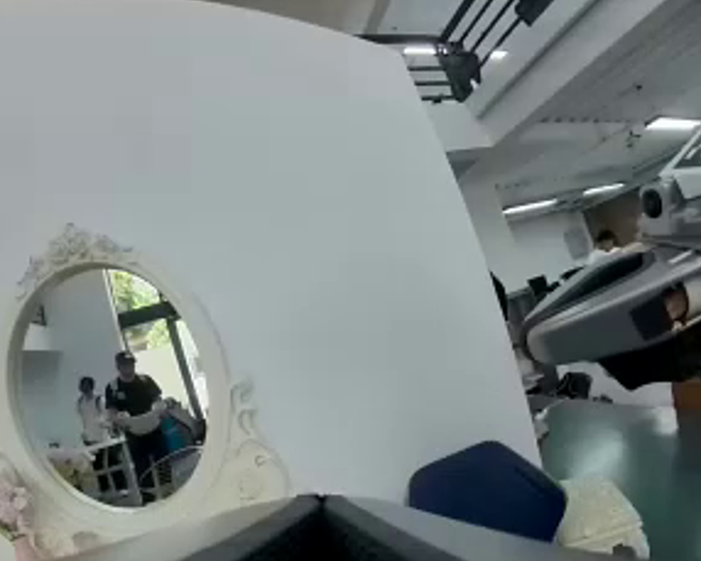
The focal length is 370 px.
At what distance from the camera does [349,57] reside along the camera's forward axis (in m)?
1.095

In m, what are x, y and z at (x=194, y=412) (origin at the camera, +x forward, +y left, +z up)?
(0.752, 0.350, -0.296)

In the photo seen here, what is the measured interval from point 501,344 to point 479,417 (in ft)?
0.725

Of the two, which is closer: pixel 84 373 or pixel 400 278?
pixel 84 373

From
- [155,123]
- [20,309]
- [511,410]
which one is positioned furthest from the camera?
[511,410]

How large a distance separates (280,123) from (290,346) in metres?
0.591

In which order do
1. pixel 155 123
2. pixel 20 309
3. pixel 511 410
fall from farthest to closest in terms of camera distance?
pixel 511 410
pixel 155 123
pixel 20 309

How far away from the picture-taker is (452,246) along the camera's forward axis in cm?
104.4

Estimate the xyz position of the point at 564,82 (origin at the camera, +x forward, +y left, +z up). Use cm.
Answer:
(269.4, -175.4, 164.1)

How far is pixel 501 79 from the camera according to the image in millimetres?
3374

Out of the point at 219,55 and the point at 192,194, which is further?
the point at 219,55

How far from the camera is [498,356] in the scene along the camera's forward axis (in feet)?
3.336

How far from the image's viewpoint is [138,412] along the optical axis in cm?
73.6

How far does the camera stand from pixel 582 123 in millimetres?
3946

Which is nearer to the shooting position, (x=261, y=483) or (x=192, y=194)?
(x=261, y=483)

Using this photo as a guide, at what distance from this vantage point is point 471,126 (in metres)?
3.775

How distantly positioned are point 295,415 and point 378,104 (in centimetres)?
91.3

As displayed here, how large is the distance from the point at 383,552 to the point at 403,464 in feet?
2.917

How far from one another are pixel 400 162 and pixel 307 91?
334 mm

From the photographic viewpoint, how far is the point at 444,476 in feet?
2.777

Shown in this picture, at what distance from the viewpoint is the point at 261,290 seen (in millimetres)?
836

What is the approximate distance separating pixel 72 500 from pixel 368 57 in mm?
1472

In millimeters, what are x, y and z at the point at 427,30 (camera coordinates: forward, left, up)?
(4033, -949, 2984)
